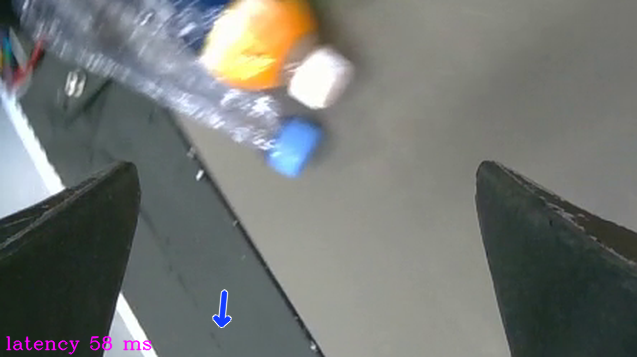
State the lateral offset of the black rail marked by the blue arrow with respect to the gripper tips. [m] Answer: Left: 0.064 m
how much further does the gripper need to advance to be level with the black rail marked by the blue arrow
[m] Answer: 0.047 m
